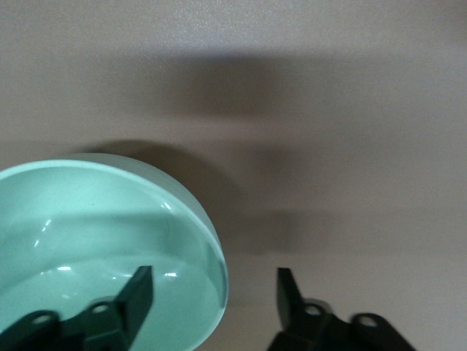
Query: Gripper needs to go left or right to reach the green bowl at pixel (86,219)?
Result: Left.
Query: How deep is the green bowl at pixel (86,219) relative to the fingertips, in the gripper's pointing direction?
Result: 0.009 m.
